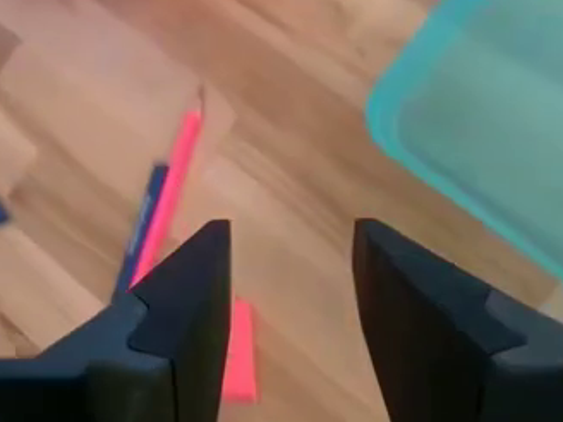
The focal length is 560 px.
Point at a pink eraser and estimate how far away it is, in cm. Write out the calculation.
Location: (241, 376)
Endpoints: (239, 299), (239, 400)
Size in pixels = 400 − 299 = 101 px
Real size ≈ 5.1 cm
Distance = focal length × real size ÷ size in pixels = 560 × 5.1 ÷ 101 = 28.3 cm
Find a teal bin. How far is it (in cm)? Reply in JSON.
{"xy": [522, 110], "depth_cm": 26.5}
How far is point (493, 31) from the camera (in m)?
0.272
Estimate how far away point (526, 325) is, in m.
0.066
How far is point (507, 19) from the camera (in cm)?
27.1
